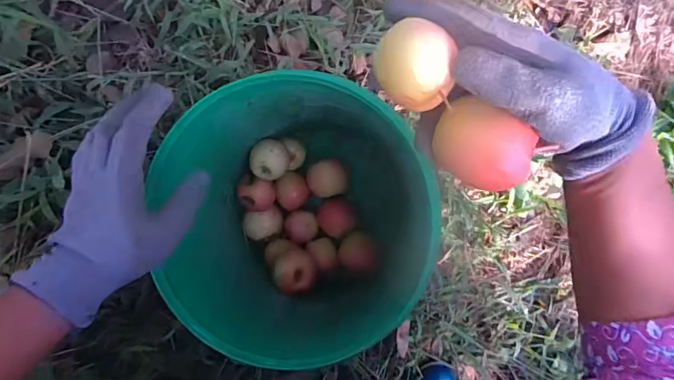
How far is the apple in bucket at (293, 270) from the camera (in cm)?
57.6
